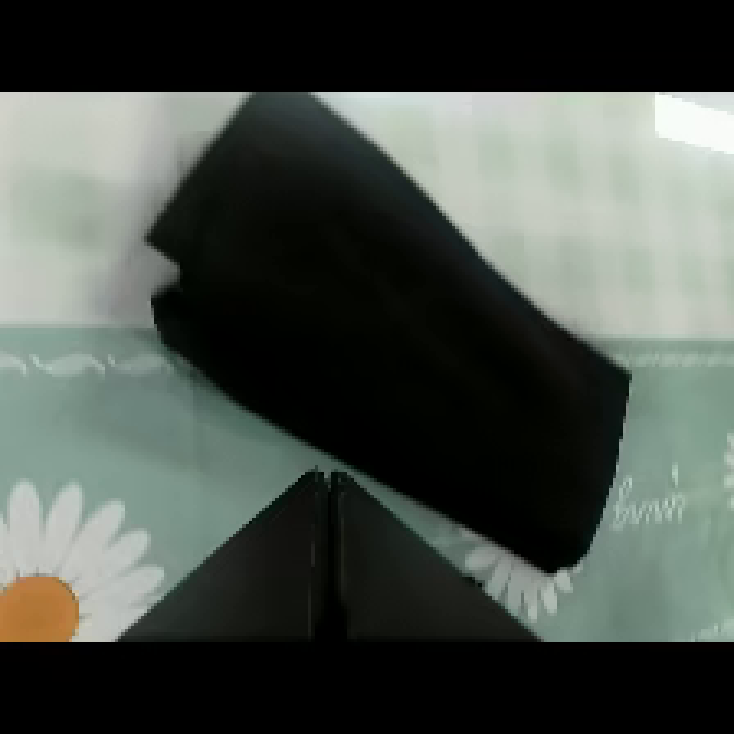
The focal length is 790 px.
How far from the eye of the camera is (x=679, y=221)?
694 millimetres

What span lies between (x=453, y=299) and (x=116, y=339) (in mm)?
222

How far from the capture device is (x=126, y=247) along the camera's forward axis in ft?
1.29

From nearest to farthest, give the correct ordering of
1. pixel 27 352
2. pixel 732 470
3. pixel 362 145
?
pixel 27 352 < pixel 362 145 < pixel 732 470

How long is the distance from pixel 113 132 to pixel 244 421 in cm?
16.2

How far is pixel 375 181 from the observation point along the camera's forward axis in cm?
48.4

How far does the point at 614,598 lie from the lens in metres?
0.56

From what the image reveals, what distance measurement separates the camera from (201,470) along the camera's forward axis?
15.49 inches

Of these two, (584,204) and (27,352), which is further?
(584,204)

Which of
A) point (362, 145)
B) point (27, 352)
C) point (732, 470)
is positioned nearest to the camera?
point (27, 352)

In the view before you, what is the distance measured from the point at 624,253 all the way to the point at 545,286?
0.356 feet

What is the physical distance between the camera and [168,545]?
0.38 meters

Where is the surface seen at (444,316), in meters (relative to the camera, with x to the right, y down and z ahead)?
(0.065, -0.040, 0.500)

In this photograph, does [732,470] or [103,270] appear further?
[732,470]

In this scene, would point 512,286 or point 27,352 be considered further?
point 512,286

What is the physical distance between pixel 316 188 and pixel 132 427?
0.18 m

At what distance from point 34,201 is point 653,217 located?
0.51 m

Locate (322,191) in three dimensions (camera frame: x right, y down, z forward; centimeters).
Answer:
(-1.1, -11.0, 45.9)

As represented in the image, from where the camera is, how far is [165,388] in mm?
391

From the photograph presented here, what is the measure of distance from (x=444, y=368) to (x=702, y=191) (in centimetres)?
39.0

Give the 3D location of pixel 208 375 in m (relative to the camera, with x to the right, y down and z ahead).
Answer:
(-0.069, -0.002, 0.405)

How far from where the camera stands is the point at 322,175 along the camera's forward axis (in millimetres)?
461

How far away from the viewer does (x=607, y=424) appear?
1.924ft
